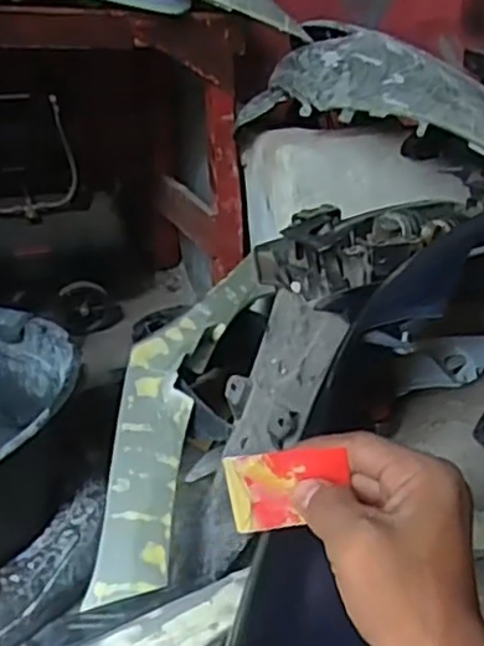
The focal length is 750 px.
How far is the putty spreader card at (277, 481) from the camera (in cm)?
36.1
